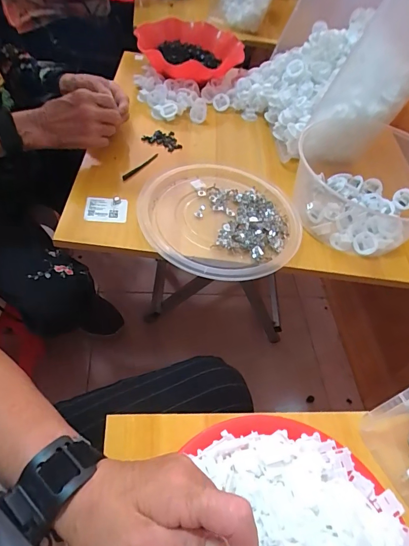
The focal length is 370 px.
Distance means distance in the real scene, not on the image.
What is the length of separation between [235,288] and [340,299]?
0.301 meters

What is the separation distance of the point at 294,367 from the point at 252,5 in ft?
3.548

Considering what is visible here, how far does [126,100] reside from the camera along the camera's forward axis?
0.598m

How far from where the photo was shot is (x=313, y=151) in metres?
0.622

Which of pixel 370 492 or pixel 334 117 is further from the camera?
pixel 334 117

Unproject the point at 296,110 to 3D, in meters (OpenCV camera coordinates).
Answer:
(0.166, -0.295, 0.685)

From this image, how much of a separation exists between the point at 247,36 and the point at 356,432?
1.077 meters

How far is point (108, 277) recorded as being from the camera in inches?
45.83

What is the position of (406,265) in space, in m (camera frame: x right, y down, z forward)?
(0.297, -0.010, 0.556)

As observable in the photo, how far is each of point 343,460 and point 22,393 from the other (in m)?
0.291

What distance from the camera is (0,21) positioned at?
608mm

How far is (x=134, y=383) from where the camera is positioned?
1.406 ft

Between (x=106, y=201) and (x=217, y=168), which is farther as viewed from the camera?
(x=217, y=168)

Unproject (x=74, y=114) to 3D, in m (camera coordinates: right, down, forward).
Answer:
(-0.178, -0.217, 0.505)

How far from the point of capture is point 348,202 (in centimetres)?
59.7

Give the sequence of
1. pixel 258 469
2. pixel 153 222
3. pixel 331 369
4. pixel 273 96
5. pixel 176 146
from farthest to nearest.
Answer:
pixel 331 369
pixel 273 96
pixel 176 146
pixel 153 222
pixel 258 469

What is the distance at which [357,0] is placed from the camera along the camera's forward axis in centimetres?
74.7

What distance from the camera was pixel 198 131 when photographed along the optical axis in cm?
73.5

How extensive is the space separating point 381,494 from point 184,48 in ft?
2.979

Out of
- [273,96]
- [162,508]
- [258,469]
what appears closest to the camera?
[162,508]

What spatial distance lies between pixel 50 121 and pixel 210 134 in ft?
1.100

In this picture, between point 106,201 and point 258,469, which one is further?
point 106,201

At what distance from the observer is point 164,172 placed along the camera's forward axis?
0.592m
